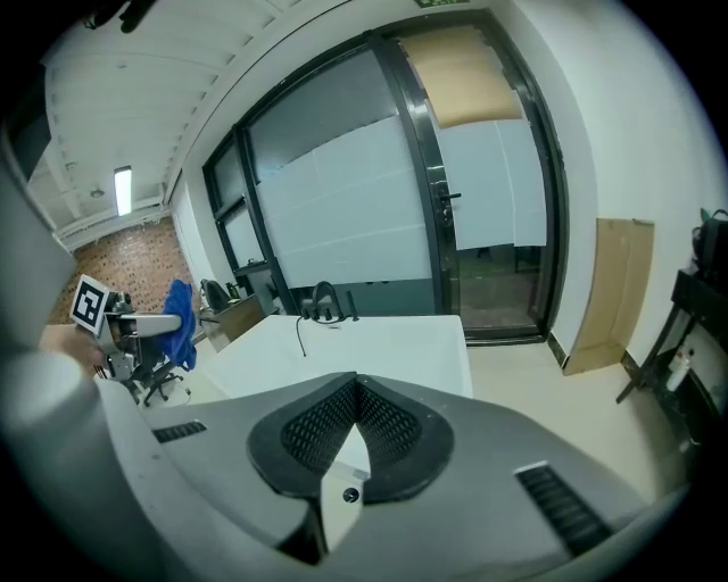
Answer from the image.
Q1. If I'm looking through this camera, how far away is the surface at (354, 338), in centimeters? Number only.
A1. 97.7

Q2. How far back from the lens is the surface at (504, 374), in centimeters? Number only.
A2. 91.6

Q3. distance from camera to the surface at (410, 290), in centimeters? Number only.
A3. 128.9

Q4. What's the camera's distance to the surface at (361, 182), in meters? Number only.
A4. 1.092

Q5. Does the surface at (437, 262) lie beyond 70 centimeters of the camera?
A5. Yep.

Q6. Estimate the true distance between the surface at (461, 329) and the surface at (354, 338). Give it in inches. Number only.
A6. 22.5

